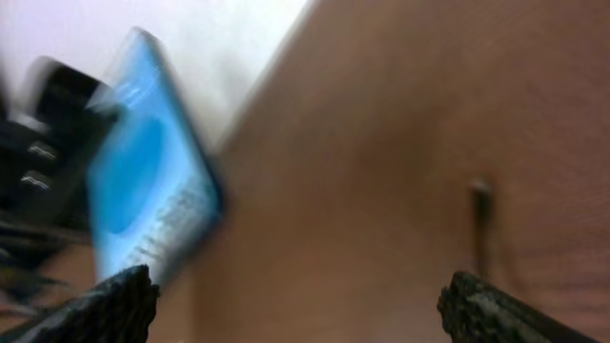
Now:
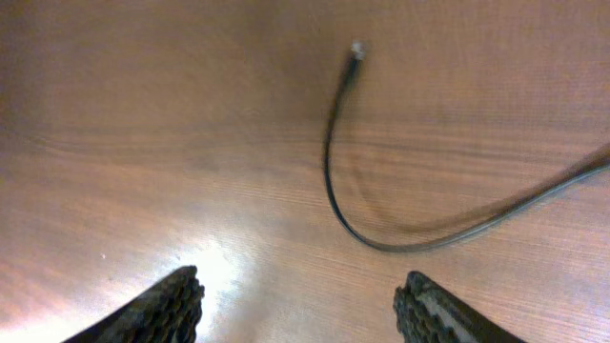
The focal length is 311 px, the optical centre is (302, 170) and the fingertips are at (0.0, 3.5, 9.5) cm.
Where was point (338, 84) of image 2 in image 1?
[473, 225]
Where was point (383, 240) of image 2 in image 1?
out of view
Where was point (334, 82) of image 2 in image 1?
[470, 226]
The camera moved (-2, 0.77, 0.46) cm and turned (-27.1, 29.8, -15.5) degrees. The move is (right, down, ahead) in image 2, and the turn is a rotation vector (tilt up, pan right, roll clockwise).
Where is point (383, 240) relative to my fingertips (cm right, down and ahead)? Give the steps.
Match in image 1: out of view, so can't triangulate
Estimated depth ≈ 21.7 cm
Right of the camera = (x - centre x) × depth / focal length = (383 - 302) × 21.7 / 311 = 5.7 cm
Down from the camera = (y - centre y) × depth / focal length = (240 - 170) × 21.7 / 311 = 4.9 cm
From the fingertips = (right, down, depth) - fingertips = (5.7, 4.9, 21.7) - (0.0, 3.5, 9.5) = (5.7, 1.4, 12.2) cm
Would the fingertips close on that exact spot? no
